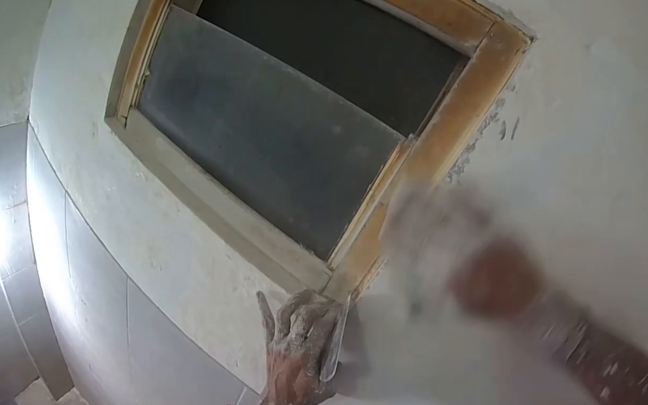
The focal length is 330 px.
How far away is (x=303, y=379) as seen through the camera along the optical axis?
309mm

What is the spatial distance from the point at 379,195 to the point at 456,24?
0.184 meters

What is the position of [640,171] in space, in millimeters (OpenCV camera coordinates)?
(280, -31, 190)

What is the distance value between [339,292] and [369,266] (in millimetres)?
57

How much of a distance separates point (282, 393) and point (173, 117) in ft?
1.237

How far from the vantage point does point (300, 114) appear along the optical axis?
1.115 ft

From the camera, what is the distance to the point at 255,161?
0.376 metres

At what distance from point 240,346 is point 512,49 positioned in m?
0.505

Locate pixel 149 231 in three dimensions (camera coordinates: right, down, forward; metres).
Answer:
(-0.274, 0.043, 0.457)

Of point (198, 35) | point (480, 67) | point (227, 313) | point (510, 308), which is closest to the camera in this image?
point (510, 308)

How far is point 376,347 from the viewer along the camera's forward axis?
13.62 inches

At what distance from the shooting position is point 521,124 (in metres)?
0.230

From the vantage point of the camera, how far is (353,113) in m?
0.318

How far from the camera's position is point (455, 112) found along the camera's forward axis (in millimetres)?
272

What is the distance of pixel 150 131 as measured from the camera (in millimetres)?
445

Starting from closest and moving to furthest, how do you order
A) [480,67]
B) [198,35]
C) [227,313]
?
[480,67]
[198,35]
[227,313]

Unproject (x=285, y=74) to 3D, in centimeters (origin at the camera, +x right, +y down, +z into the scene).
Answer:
(-4.5, -13.7, 33.4)

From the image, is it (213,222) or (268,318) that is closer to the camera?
(268,318)

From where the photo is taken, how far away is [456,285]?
0.249m

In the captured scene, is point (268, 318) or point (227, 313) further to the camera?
point (227, 313)

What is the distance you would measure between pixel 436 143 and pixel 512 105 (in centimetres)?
8.0

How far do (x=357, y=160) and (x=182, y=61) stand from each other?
0.929ft
